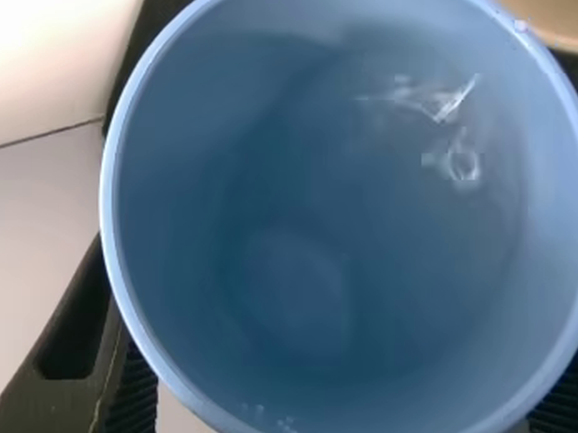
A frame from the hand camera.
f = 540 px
For the log: distance between the surface at (109, 5) and the surface at (75, 42)?
Around 3.8 centimeters
Answer this for the image: the surface at (67, 177) closer to the camera than the surface at (9, 55)? Write 1 for yes and 0 for no.
0
Nearer to camera: the surface at (109, 5), or the surface at (99, 155)?
The surface at (109, 5)
Can you tell how far the surface at (64, 205) is from the camera?
Around 43.7 centimeters
Determine whether the surface at (97, 14) is located at a distance greater than 21 centimeters from the camera. Write 1 for yes and 0 for no.
1
How much distance separates the camera from the surface at (75, 42)?
Around 38.5 centimeters
Find the real distance, not the image one, between the surface at (67, 177) and the surface at (97, 14).
Around 14.3 centimeters
